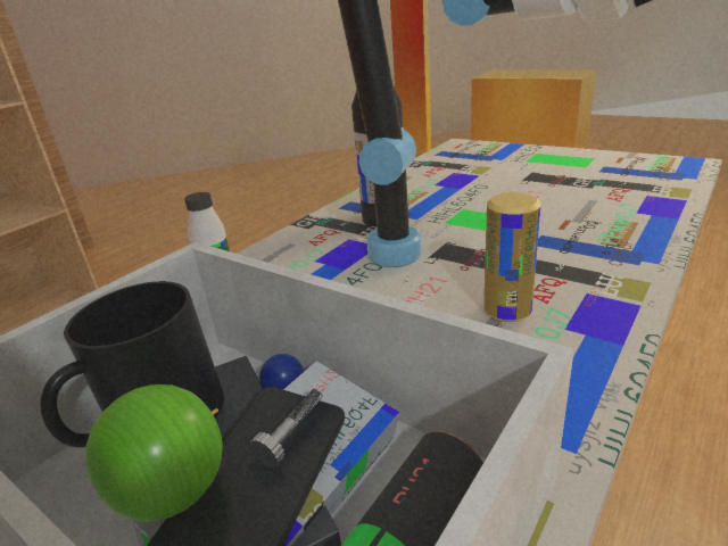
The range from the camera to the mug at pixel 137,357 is 36 cm.
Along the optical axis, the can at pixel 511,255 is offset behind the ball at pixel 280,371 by 8 cm.
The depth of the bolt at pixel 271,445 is 33 cm.
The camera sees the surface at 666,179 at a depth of 90 cm.
